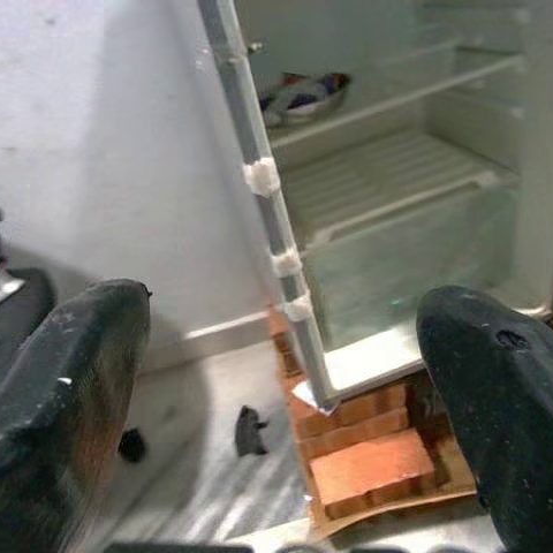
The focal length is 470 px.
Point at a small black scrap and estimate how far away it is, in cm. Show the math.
Position in the image: (249, 429)
Edges: (250, 454), (252, 408)
Apparent span = √((252 − 250)² + (454 − 408)²) = 46 px
Real span ≈ 10.6 cm
Depth = focal length × real span ÷ apparent span = 470 × 10.6 ÷ 46 = 108.3 cm
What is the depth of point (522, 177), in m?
0.714
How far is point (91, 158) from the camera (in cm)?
94.6
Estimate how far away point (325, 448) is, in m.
0.862
